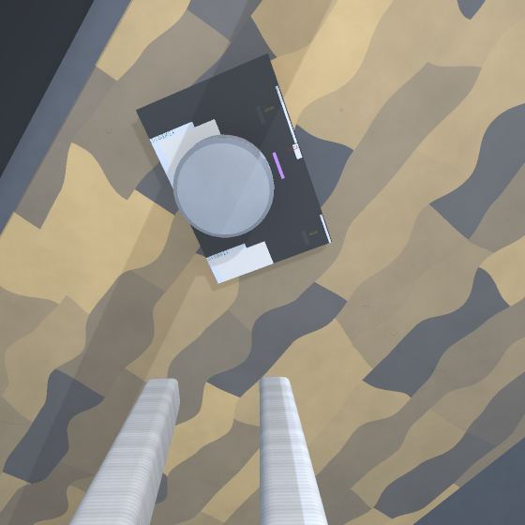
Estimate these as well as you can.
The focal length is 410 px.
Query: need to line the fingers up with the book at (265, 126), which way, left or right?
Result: Right.
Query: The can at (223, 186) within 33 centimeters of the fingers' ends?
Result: Yes.
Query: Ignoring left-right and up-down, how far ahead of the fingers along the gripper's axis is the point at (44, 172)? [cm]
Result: 30.6 centimeters.
